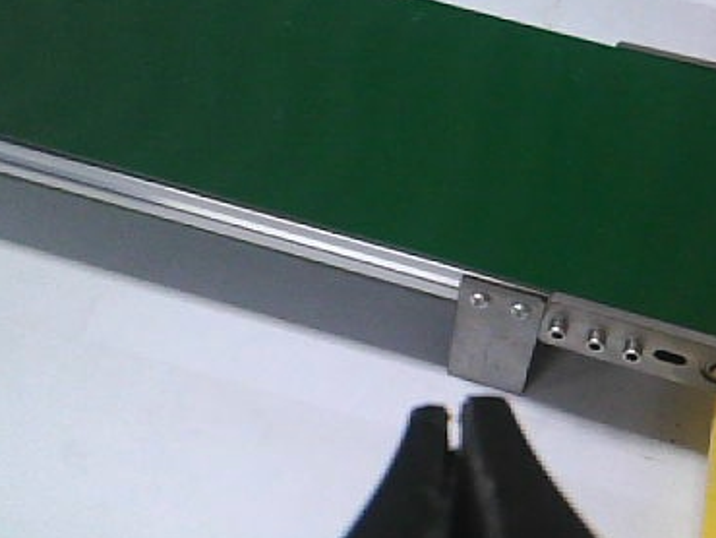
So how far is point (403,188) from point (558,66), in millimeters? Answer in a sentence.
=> I get 102 millimetres.
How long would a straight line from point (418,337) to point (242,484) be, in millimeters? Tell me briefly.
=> Straight line: 96 millimetres.
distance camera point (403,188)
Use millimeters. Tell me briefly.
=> Depth: 376 millimetres.
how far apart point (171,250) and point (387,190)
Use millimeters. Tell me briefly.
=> Close to 122 millimetres.
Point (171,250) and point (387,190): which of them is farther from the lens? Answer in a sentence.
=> That would be point (171,250).
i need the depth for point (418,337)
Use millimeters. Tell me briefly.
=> 419 millimetres from the camera.
